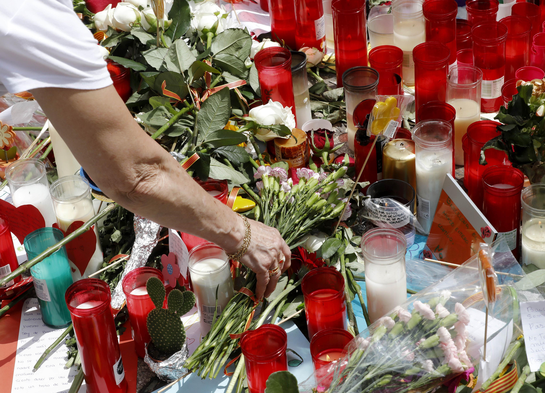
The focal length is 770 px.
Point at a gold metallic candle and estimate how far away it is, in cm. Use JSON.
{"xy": [399, 161], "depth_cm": 124.6}
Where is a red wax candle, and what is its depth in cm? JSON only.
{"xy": [504, 202], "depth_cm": 111.6}
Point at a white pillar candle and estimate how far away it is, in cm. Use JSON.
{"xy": [462, 123], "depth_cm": 133.4}
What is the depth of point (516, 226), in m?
1.136
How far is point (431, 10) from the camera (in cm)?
154.8
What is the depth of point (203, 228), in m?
0.993
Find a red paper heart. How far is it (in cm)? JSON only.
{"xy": [80, 245], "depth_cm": 119.1}
